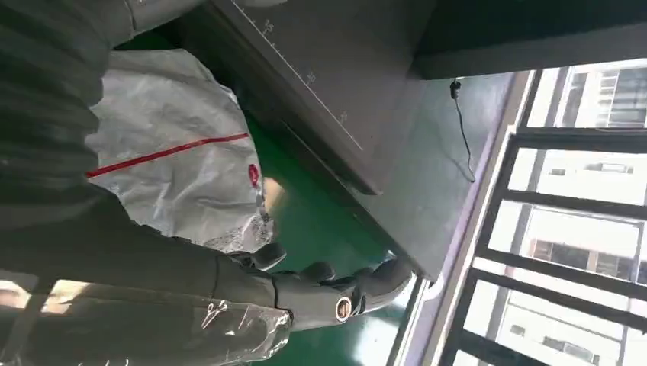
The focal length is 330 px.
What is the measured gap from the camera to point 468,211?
6.370 ft

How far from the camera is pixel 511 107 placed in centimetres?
199.9

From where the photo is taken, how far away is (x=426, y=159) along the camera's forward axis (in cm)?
42.1

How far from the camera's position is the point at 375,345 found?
518mm

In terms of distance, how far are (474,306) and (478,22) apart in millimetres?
2040

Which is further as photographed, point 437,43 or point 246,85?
point 437,43

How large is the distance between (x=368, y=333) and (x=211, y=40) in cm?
45.4

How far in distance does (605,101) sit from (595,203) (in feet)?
2.994

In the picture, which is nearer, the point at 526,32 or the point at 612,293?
the point at 526,32

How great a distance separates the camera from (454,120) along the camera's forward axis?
1.531 ft

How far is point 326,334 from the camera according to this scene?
420mm

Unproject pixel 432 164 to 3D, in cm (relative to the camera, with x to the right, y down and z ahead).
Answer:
(14.2, -2.8, 43.2)

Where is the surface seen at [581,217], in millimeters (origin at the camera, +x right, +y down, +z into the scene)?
(1514, 190, 1918)

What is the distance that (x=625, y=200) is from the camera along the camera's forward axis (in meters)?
1.813

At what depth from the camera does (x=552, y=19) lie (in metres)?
0.250

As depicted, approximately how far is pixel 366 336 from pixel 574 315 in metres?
1.872

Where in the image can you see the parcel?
[175, 168]

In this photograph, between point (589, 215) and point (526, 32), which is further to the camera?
point (589, 215)
